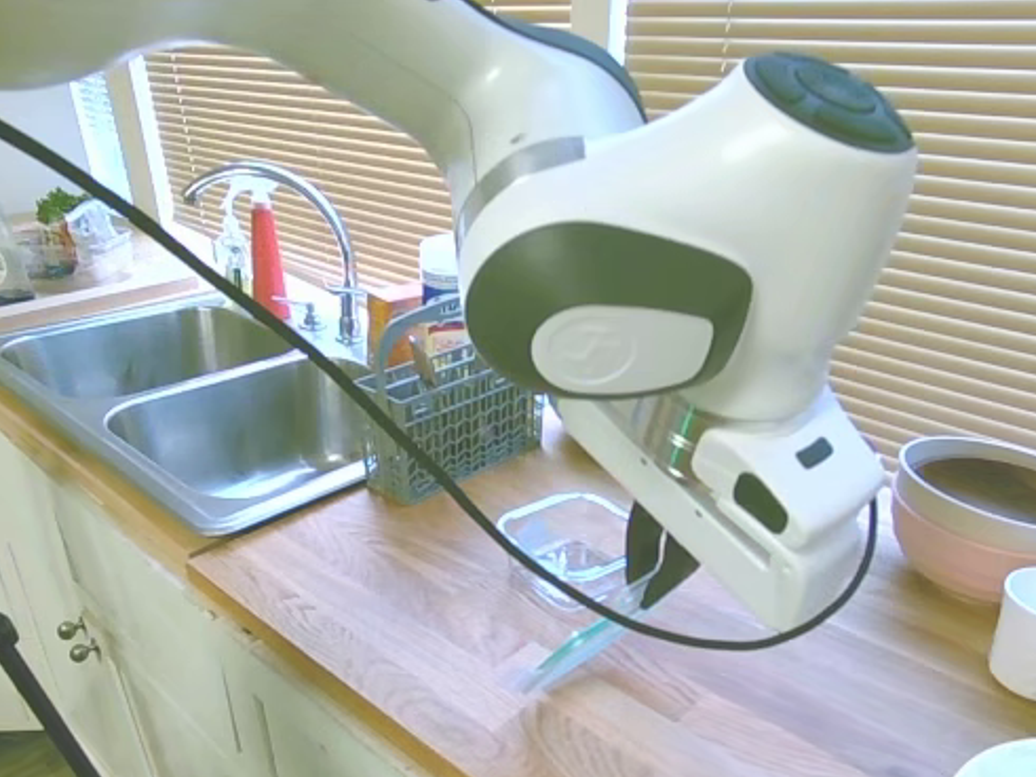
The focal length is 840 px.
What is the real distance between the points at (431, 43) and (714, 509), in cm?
26.0
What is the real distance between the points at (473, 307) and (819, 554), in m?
0.205
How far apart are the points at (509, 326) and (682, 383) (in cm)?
7.5
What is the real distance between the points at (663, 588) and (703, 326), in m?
0.248
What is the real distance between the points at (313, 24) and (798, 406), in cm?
25.8
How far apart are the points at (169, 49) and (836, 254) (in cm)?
24.8
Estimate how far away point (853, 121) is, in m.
0.290
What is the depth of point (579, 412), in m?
0.511
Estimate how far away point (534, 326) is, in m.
0.314
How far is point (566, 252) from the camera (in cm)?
29.9
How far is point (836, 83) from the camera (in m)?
0.307
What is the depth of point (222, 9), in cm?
29.7
